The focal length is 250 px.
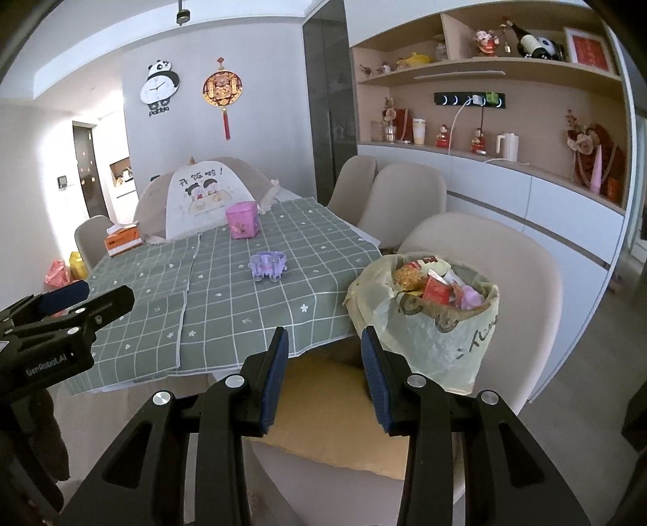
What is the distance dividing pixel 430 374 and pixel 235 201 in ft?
2.684

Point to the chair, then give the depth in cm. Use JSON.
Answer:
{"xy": [506, 259], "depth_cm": 36.6}

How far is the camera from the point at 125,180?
3.239 m

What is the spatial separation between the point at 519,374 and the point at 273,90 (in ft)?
8.551

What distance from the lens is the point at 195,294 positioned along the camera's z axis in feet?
1.505

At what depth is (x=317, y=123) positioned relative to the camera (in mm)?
2042

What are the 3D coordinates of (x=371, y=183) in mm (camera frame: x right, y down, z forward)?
(254, -475, 1268)

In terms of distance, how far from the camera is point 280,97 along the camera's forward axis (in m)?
1.951

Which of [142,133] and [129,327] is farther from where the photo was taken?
[142,133]

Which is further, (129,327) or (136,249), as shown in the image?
(136,249)

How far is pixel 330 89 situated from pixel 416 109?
30.54 inches

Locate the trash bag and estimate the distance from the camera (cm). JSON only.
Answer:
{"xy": [425, 320], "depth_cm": 29.7}

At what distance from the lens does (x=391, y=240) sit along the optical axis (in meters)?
1.219

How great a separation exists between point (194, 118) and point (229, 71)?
1.833ft

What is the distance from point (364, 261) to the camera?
529 mm

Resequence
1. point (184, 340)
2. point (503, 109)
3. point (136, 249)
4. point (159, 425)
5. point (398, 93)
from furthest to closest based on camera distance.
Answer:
point (398, 93)
point (503, 109)
point (136, 249)
point (184, 340)
point (159, 425)

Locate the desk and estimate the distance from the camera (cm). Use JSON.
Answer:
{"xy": [227, 308], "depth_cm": 42.1}

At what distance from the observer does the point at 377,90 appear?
1435mm

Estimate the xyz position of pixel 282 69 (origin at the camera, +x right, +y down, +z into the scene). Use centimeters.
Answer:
(-40.5, -194.9, 180.0)

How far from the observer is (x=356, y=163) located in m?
1.415
